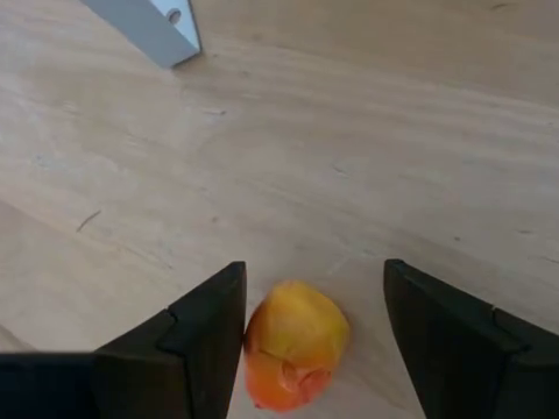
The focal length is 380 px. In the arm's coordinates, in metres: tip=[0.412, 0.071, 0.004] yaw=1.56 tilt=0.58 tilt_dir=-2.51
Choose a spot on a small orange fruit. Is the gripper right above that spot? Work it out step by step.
Small orange fruit: pixel (295, 345)
Where the gripper would land: (322, 274)
Error right in the picture ≈ -0.002 m
Error up in the picture ≈ -0.017 m
Picture right, in the arm's axes = (cos(yaw), sin(yaw)) = (cos(1.56), sin(1.56)) = (0.011, 1.000)
Picture up, in the arm's axes = (-sin(yaw), cos(yaw)) = (-1.000, 0.011)
Move = error right × picture right + error up × picture up = -0.002 × (0.011, 1.000) + (-0.017) × (-1.000, 0.011) = (0.017, -0.002) m
Target = tip + move = (0.412, 0.071) + (0.017, -0.002) = (0.429, 0.069) m
Length of the move = √(0.017² + (-0.002)²) = 0.017 m
Lined up (within 0.02 m)? 0.017 < 0.02, so yes
